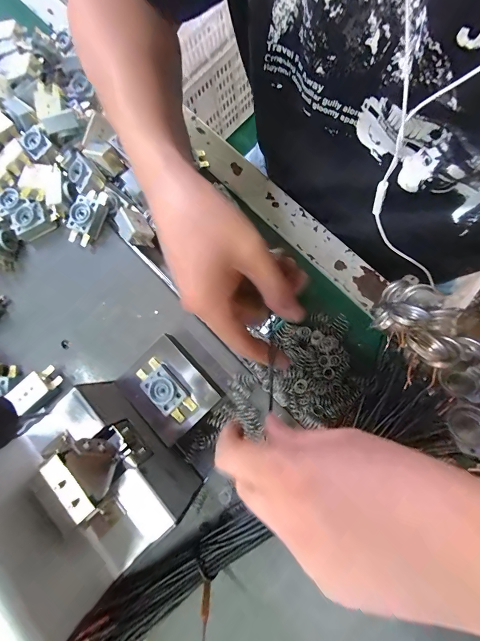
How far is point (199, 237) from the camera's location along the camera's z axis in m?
0.185

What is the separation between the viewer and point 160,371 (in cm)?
28.5

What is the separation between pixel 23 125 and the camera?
1.176ft

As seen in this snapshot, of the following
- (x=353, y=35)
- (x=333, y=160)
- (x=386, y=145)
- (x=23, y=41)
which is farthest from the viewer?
(x=23, y=41)

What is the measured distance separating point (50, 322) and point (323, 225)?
0.312m

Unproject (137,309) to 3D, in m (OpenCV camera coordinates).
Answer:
(-0.106, -0.012, 0.329)

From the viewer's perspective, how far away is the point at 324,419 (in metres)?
0.303

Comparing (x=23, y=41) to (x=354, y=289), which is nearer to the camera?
(x=354, y=289)

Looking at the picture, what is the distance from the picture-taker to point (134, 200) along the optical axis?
0.365m

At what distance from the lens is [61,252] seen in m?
0.341

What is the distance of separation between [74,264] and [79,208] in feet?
0.190

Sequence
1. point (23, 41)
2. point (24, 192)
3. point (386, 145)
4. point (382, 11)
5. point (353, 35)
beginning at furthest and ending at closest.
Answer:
point (23, 41) → point (24, 192) → point (386, 145) → point (353, 35) → point (382, 11)

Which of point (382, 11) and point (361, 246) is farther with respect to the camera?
point (361, 246)

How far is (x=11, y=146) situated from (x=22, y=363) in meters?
0.240

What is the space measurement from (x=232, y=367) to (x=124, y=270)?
157 millimetres

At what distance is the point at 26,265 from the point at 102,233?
9.2 centimetres

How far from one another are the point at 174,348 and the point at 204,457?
0.106m

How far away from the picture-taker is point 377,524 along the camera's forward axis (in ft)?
0.450

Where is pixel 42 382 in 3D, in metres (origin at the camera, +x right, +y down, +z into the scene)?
(-0.192, 0.060, 0.309)

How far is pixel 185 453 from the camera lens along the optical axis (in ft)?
0.984

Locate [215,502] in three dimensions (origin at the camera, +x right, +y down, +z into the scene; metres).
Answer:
(-0.023, 0.168, 0.293)

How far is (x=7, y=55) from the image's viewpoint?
40.5 cm
